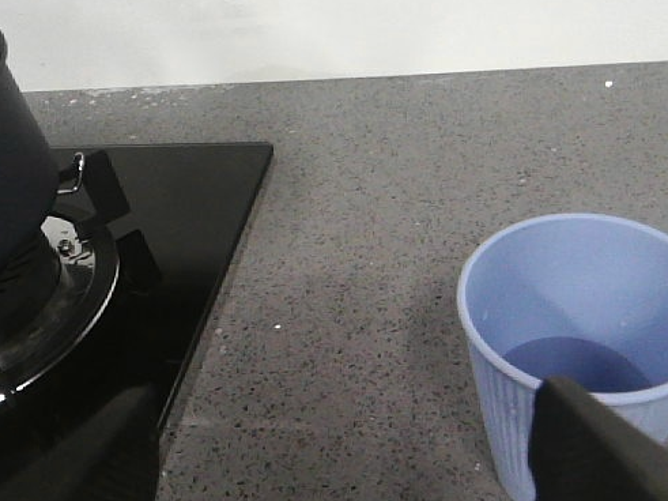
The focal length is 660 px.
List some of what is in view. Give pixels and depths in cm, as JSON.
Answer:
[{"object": "ribbed pale cup", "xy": [593, 346], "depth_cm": 27.0}]

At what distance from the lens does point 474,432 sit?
30.0cm

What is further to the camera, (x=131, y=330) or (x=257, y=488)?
(x=131, y=330)

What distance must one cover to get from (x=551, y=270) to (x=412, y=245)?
5.49 inches

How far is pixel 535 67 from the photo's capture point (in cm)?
51.1

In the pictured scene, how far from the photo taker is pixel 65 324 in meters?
0.371

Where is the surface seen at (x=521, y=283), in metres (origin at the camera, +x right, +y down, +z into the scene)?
(0.075, 0.013, 0.265)

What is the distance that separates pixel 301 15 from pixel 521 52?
0.559 ft

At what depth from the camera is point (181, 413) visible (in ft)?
1.090

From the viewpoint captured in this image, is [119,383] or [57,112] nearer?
[119,383]

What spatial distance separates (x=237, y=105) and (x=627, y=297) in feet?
1.213

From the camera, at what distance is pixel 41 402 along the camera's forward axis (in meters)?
0.343

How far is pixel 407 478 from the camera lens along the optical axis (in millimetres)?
289

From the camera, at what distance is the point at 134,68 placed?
57.5 centimetres

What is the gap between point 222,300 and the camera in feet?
1.262

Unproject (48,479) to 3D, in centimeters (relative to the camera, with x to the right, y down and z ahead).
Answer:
(-3.5, 2.8, 8.3)

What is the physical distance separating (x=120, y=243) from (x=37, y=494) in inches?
14.26

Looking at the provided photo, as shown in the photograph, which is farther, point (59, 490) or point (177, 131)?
point (177, 131)
